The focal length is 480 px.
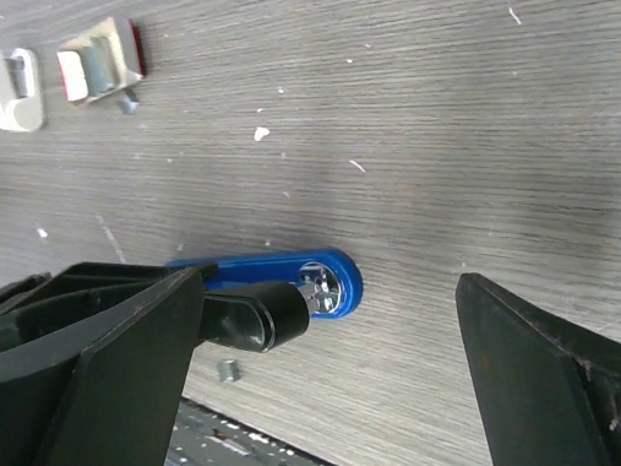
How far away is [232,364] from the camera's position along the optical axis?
0.32 m

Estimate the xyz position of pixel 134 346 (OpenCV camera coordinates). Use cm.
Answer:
(-3.7, 2.4, 10.3)

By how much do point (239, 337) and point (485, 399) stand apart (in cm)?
12.4

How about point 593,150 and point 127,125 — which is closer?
point 593,150

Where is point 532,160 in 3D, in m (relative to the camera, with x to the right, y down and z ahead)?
(0.090, -0.030, 0.190)

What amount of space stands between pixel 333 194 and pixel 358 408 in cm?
11.9

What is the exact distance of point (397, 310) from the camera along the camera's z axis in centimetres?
24.0

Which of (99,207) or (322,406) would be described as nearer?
(322,406)

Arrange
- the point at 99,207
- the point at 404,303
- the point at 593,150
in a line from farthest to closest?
the point at 99,207 > the point at 404,303 > the point at 593,150

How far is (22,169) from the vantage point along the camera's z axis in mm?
444

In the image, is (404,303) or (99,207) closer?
(404,303)

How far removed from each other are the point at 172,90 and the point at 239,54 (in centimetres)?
6.2

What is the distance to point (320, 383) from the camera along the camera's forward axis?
0.28 metres

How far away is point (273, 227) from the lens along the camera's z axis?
279 millimetres

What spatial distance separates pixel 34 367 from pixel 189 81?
0.25m

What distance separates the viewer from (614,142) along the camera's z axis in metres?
0.17

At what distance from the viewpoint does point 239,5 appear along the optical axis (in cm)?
26.4

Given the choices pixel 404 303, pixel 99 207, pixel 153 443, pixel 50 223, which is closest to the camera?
pixel 153 443

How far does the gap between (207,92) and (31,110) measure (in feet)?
0.64

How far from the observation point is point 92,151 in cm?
37.3

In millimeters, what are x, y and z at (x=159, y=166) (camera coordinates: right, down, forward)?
(-101, -45, 329)

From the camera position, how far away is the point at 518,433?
0.10 meters

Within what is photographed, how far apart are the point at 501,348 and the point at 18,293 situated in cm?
20.6
